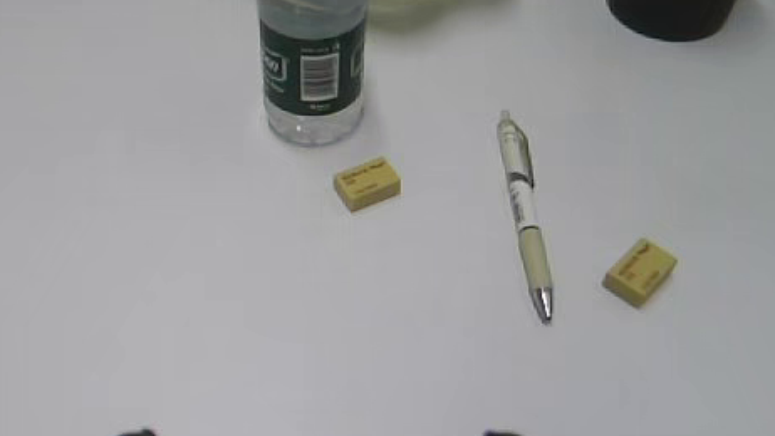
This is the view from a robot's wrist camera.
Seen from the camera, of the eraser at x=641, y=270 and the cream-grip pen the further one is the cream-grip pen.
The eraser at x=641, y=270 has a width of 2cm.
